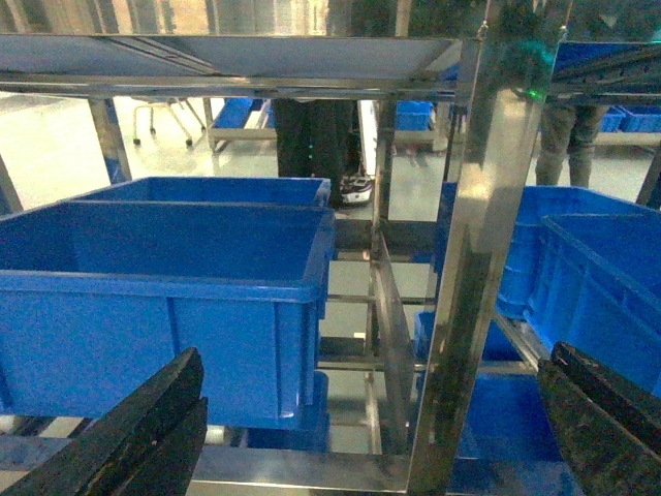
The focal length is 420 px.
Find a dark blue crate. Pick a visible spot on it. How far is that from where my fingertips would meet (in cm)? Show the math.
Where the fingertips would meet: pixel (376, 352), depth ≈ 10.0 cm
Dark blue crate: pixel (161, 191), depth ≈ 101.4 cm
Forward = object depth - fingertip depth = 101.4 - 10.0 = 91.4 cm
Right of the fingertips ≈ -44.4 cm
Down from the fingertips ≈ -18.4 cm
Total distance = sqrt(forward^2 + right^2 + down^2) = sqrt(91.4^2 + (-44.4)^2 + (-18.4)^2) = 103.3 cm
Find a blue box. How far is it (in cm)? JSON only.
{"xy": [170, 299], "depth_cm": 38.2}
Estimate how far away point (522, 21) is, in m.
0.19
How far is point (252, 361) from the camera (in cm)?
41.1
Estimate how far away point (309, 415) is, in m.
0.45
